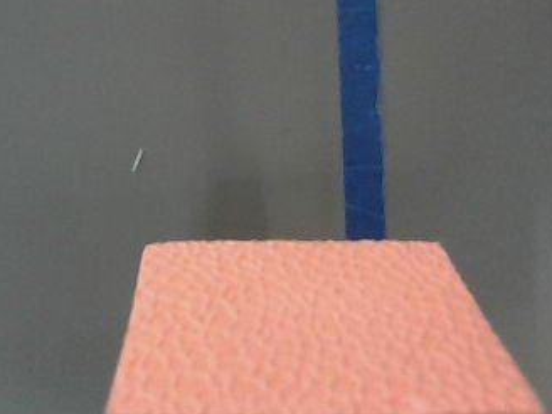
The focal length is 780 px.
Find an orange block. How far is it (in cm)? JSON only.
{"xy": [322, 367], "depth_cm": 12.1}
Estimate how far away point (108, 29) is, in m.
0.187
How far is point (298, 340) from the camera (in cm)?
12.7
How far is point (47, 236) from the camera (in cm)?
19.4
